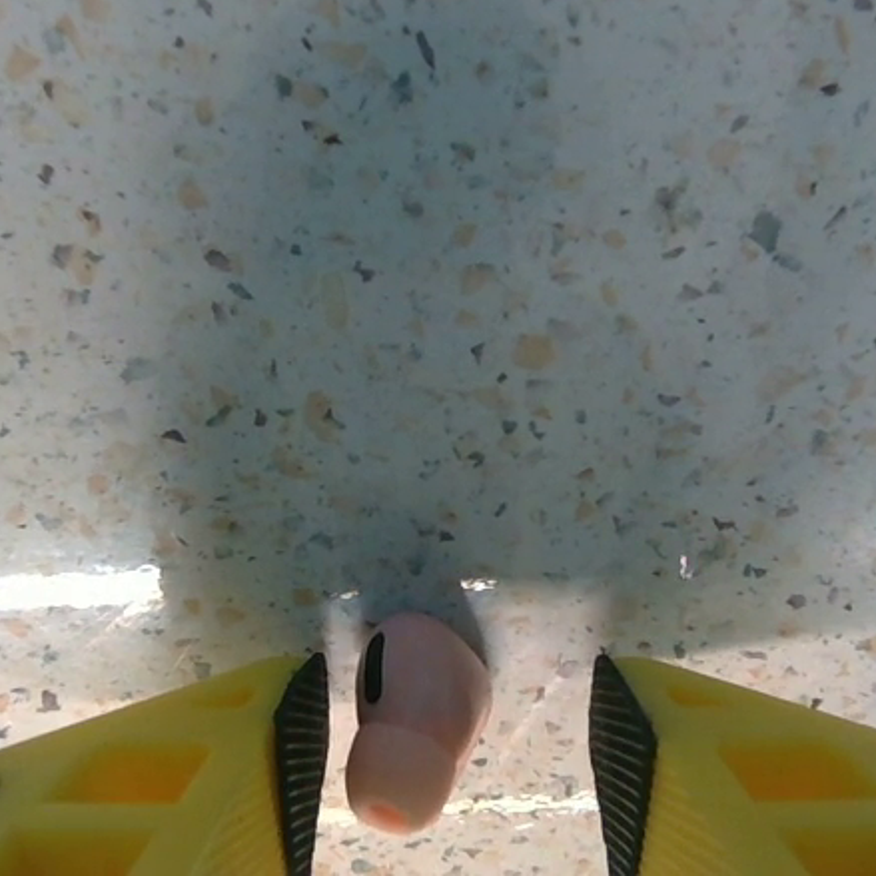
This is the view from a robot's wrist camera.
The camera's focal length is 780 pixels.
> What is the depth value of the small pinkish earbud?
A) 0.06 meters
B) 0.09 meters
B
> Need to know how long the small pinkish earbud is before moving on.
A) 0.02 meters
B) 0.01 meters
A
